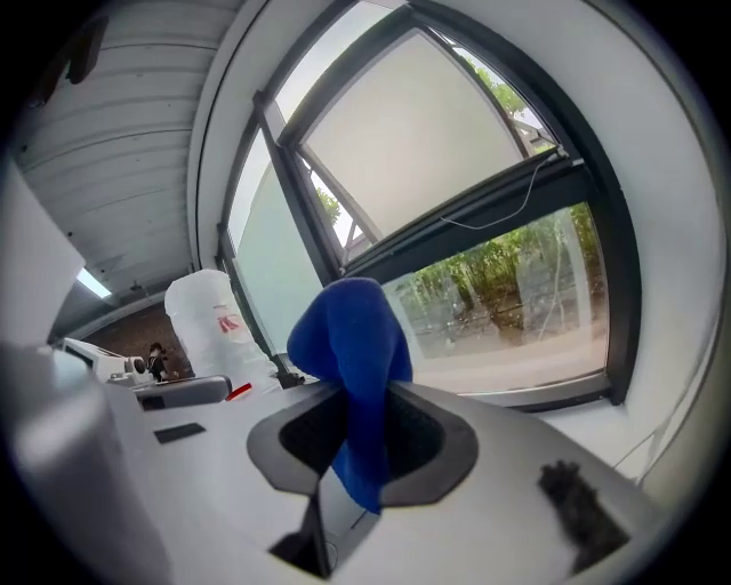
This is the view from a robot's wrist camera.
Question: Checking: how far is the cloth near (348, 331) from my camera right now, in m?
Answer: Approx. 0.097 m.

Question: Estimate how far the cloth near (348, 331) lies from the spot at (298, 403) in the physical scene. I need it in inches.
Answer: Approx. 1.8 in.

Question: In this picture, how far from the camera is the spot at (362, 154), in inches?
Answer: Approx. 25.7 in.

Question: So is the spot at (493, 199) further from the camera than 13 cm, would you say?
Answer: Yes.

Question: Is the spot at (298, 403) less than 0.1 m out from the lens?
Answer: Yes.

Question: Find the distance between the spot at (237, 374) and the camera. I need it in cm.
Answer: Approx. 47.9 cm.

